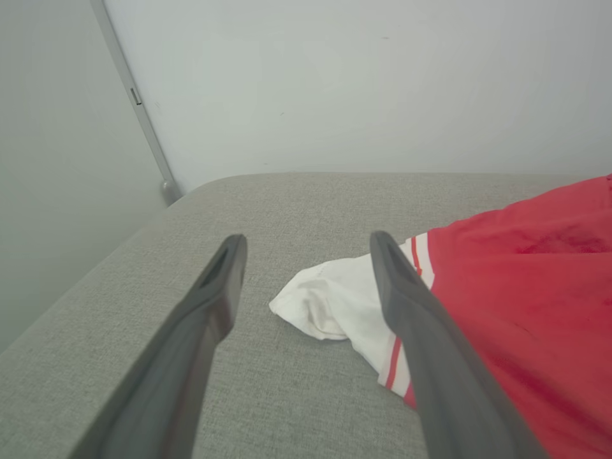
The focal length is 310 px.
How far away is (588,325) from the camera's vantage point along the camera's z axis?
18.3cm

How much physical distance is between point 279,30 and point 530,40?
413mm

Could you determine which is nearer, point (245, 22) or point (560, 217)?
point (560, 217)

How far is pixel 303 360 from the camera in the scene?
0.21 meters

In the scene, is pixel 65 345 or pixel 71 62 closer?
pixel 65 345

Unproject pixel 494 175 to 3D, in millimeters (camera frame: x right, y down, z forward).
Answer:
(245, -70, 390)

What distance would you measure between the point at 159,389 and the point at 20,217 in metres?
0.63

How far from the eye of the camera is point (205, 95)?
0.67 meters

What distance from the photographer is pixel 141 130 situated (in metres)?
0.73

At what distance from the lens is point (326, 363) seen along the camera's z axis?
0.676 ft

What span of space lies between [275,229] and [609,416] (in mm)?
288

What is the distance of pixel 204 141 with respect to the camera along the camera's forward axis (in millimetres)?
743

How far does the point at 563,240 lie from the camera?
23.5 centimetres

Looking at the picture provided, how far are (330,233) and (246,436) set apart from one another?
18.9 centimetres

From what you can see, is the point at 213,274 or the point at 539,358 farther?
the point at 539,358

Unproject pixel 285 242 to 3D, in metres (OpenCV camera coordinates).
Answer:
(-0.021, 0.013, 0.320)

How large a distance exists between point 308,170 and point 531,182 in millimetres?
438

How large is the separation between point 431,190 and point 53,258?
25.16 inches

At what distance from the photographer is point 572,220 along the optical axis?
23.9 cm

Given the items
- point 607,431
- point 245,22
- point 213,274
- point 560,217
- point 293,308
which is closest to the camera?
point 213,274

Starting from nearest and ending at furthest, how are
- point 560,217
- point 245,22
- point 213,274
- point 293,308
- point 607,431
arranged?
point 213,274 → point 607,431 → point 293,308 → point 560,217 → point 245,22

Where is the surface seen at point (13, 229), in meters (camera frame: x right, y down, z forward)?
(-0.467, 0.000, 0.505)

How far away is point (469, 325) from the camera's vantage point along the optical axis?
170mm
